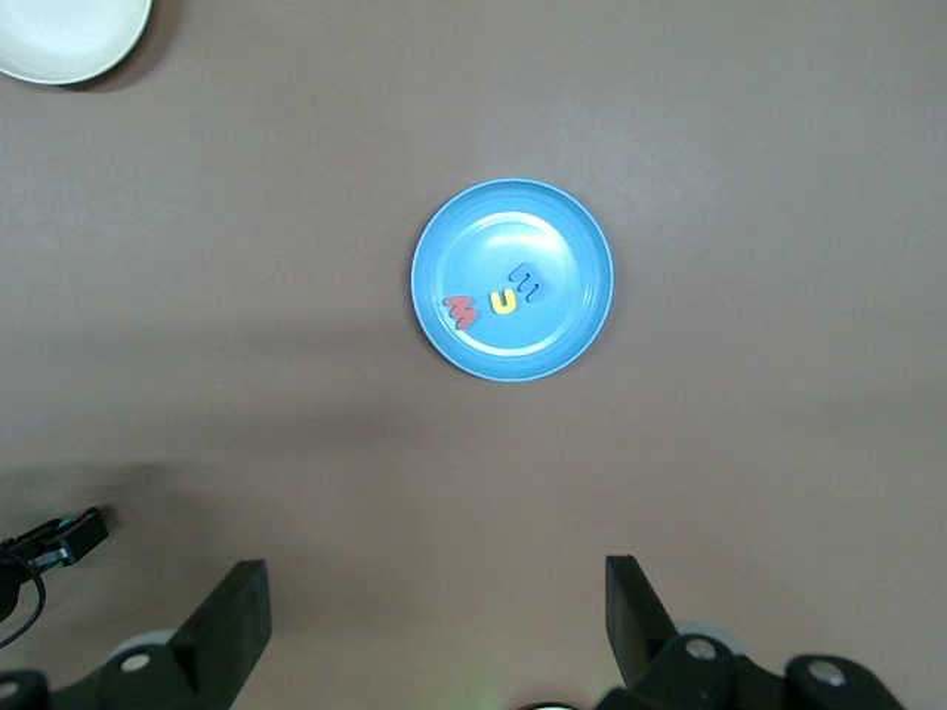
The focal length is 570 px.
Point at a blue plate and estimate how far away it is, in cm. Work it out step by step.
Position in the image: (511, 269)
Endpoints: (412, 280), (613, 280)
Apparent span = 613 - 412 = 201 px
Real span ≈ 19.8 cm
Distance from the camera = focal length × real span / apparent span = 570 × 19.8 / 201 = 56.1 cm
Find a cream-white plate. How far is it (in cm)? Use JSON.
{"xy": [54, 40], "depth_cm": 53.0}
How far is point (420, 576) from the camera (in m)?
0.644
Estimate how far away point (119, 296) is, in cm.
58.0
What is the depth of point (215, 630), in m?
0.118
